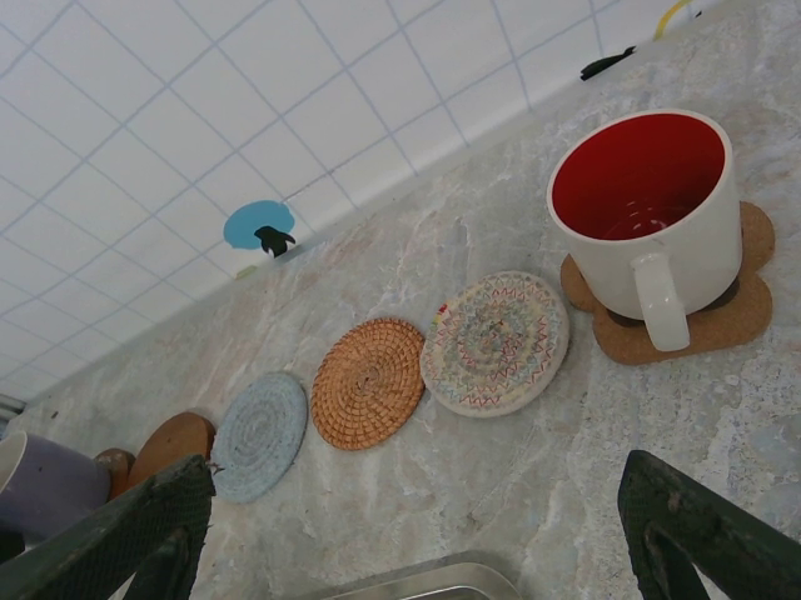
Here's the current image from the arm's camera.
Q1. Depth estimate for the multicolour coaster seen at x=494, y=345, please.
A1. around 32.5 centimeters

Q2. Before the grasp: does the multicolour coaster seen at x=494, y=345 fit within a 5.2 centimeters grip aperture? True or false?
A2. false

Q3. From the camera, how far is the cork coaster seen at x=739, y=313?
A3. around 25.5 centimeters

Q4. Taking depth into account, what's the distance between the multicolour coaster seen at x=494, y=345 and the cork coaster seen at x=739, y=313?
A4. around 13.8 centimeters

